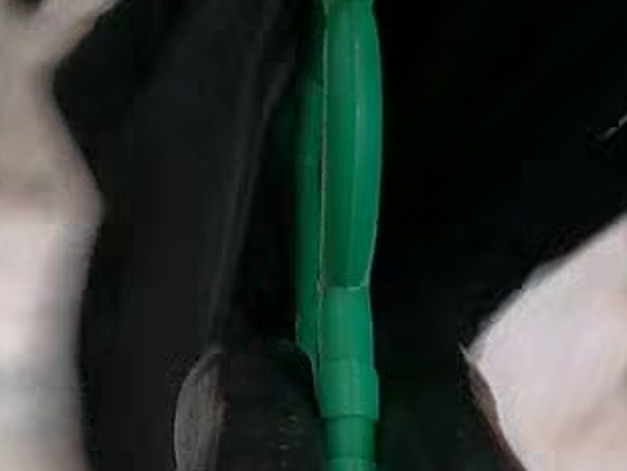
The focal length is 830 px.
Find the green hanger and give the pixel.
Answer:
(344, 241)

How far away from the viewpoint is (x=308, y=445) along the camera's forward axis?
68mm

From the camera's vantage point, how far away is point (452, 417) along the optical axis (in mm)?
68

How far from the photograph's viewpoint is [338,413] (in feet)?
0.236

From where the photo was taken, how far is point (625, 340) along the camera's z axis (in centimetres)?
99.1

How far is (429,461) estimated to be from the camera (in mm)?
64

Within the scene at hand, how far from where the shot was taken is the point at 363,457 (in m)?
0.069

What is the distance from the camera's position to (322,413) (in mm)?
73
